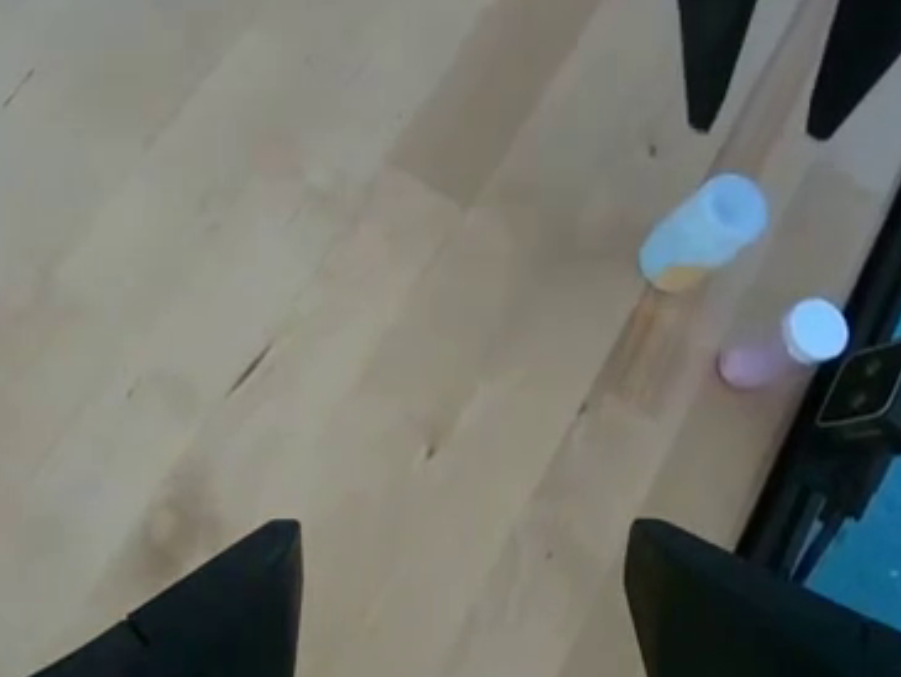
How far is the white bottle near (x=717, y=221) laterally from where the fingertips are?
5.1 inches to the right
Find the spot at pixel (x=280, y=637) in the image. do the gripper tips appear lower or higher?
higher
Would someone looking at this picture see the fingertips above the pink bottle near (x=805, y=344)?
no
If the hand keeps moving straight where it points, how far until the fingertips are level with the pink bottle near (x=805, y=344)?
~8.9 inches
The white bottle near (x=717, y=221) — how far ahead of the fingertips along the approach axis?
~9.9 inches
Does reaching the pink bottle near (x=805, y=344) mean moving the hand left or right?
right
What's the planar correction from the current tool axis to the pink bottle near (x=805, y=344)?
6.4 inches to the right, 1.1 inches down
